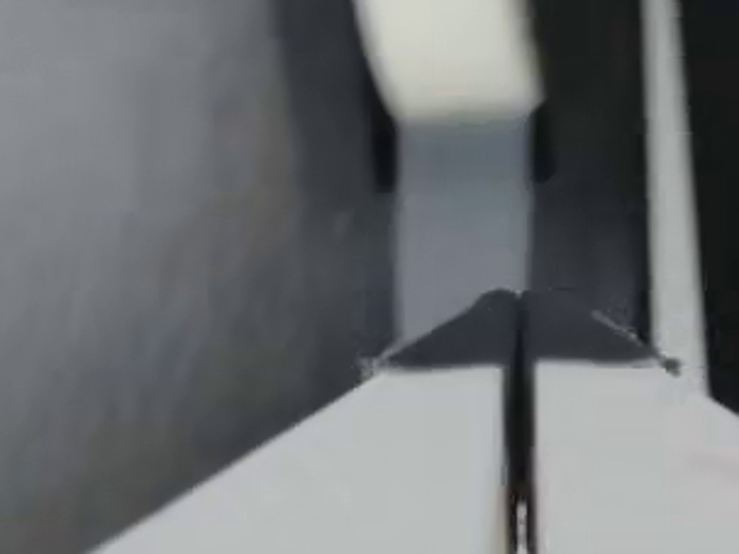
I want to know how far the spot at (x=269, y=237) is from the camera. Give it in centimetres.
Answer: approximately 28.3 centimetres
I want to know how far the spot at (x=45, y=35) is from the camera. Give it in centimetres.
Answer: approximately 29.0 centimetres
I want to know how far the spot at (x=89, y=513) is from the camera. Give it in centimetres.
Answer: approximately 29.4 centimetres
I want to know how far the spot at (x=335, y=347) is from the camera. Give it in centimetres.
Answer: approximately 28.1 centimetres
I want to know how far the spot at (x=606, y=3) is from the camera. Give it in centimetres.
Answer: approximately 23.6 centimetres
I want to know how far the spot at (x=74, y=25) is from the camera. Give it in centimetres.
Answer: approximately 28.9 centimetres
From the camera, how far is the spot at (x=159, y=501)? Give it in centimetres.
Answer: approximately 29.1 centimetres
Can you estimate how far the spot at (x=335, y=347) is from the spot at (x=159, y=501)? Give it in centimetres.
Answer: approximately 4.5 centimetres
